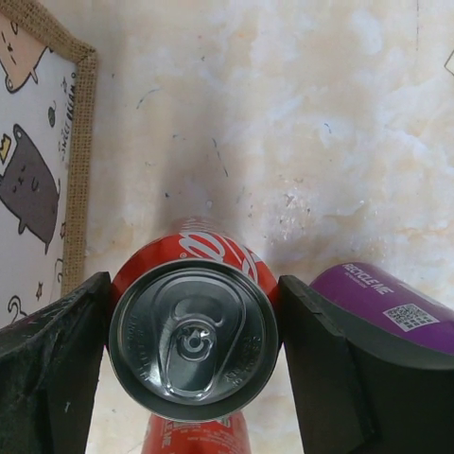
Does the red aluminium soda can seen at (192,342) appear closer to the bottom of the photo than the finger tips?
yes

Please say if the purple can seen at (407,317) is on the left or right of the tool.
right

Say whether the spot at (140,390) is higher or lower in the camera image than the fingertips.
lower

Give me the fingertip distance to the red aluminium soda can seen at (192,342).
3.5 cm

